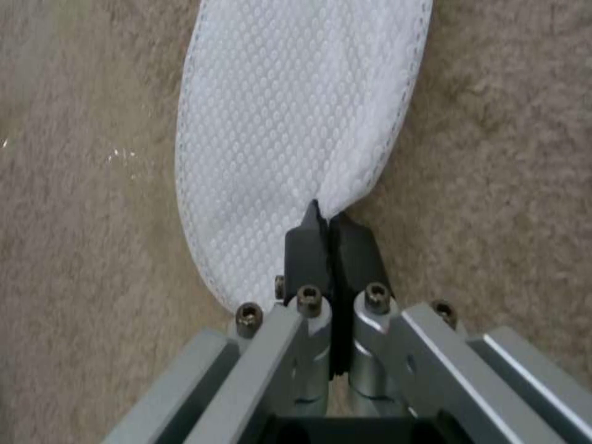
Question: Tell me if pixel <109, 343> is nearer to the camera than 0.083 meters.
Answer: no

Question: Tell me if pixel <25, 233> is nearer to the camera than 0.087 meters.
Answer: no

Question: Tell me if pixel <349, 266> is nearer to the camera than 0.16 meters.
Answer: yes

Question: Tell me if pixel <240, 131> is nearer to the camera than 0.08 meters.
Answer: no

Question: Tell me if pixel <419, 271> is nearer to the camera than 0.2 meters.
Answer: yes

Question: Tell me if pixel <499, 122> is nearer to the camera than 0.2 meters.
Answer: yes

